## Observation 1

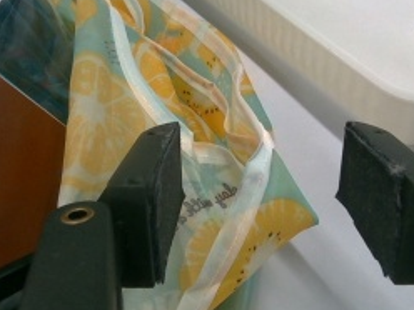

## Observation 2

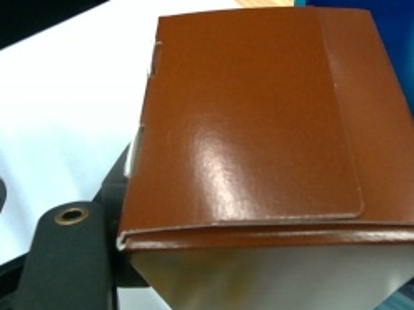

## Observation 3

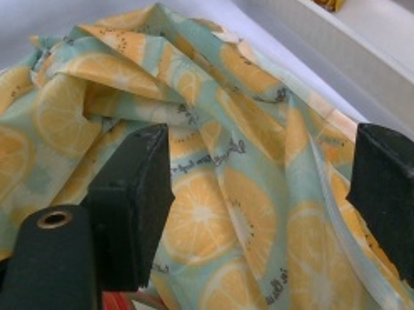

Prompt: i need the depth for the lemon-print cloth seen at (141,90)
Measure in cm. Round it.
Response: 21 cm

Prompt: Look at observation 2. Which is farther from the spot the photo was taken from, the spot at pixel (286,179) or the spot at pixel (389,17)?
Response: the spot at pixel (389,17)

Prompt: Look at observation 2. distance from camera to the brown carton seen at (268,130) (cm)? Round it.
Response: 8 cm

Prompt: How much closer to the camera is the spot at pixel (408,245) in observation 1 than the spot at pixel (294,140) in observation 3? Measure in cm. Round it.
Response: 5 cm

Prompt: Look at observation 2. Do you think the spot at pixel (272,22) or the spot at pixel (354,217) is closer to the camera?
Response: the spot at pixel (354,217)

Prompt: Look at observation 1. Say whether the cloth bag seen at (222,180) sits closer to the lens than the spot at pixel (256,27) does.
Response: yes

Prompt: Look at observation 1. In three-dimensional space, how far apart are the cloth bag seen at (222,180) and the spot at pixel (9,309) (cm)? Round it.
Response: 8 cm

